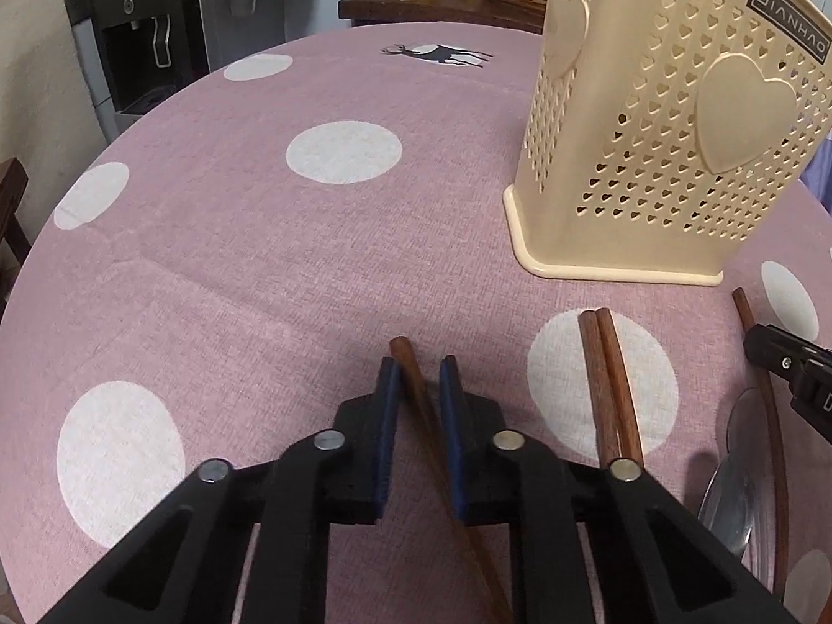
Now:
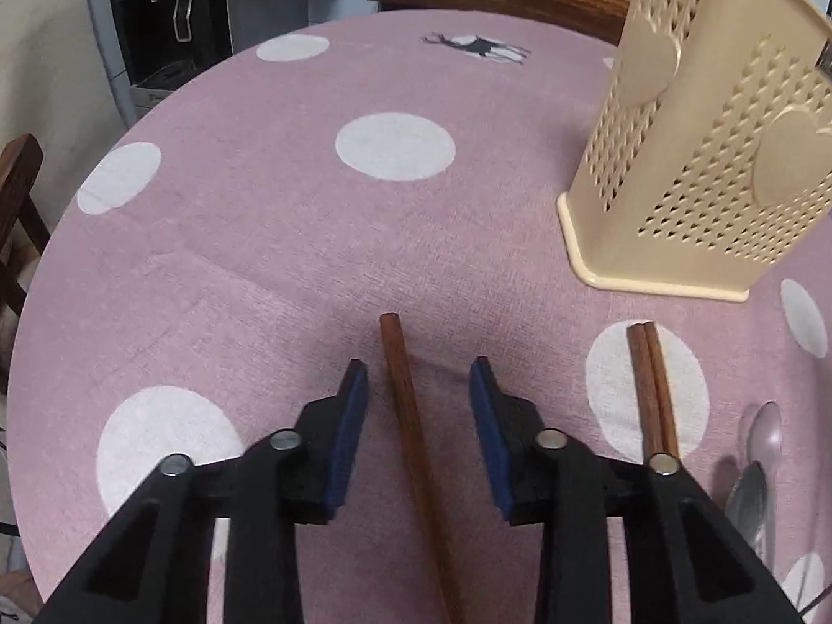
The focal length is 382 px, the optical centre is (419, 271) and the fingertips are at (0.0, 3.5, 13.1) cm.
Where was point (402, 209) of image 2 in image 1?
[342, 210]
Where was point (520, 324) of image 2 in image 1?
[455, 314]
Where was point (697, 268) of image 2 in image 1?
[656, 249]
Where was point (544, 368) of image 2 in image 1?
[480, 358]
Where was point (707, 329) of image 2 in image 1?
[674, 315]
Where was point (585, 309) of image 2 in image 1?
[530, 298]
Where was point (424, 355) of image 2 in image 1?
[352, 348]
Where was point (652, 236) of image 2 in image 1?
[595, 215]
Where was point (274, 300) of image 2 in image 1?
[214, 298]
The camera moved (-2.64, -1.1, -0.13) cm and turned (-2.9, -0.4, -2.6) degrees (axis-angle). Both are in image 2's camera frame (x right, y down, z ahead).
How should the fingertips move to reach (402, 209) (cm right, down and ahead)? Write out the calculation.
In image 1: (342, 210)
Lens distortion: small
With the camera's turn undone = (342, 210) rotated by (2.9, 0.4, 2.6) degrees = (347, 187)
Disparity in x = 347 - 402 = -55 px
Pixels from centre = 347 - 419 = -72 px
Depth = (focal length * move right - pixels from centre * move ahead) / disparity = (382 * (-2.64) - (-72) * (-0.13)) / (-55) = (-1008.48 - 9.36) / (-55) = -1017.84 / (-55) = 18.5 cm
Right of the camera = (x - centre x) * depth / focal length = (402 - 419) * 18.5 / 382 = -0.8 cm
Down from the camera = (y - centre y) * depth / focal length = (209 - 271) * 18.5 / 382 = -3.0 cm
Offset = (right, down, depth) - fingertips = (-0.8, -3.0, 18.5) - (0.0, 3.5, 13.1) = (-0.8, -6.5, 5.4) cm
Between the fingers? no
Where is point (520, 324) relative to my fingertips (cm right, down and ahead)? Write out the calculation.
In image 1: (455, 314)
Lens distortion: small
With the camera's turn undone = (455, 314) rotated by (2.9, 0.4, 2.6) degrees = (456, 296)
Disparity in x = 456 - 520 = -64 px
Pixels from centre = 456 - 419 = 37 px
Depth = (focal length * move right - pixels from centre * move ahead) / disparity = (382 * (-2.64) - 37 * (-0.13)) / (-64) = (-1008.48 - (-4.81)) / (-64) = -1003.67 / (-64) = 15.7 cm
Right of the camera ≈ 4.3 cm
Down from the camera ≈ 2.3 cm
Offset = (right, down, depth) - fingertips = (4.3, 2.3, 15.7) - (0.0, 3.5, 13.1) = (4.3, -1.2, 2.6) cm
Between the fingers? no
